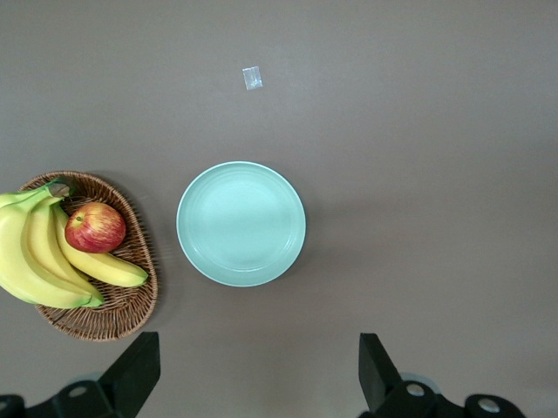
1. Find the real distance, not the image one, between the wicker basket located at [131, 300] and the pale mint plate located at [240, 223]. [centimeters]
22.4
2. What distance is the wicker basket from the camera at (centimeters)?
55.5
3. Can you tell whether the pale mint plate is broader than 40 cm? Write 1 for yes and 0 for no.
0
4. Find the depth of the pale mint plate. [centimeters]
53.7
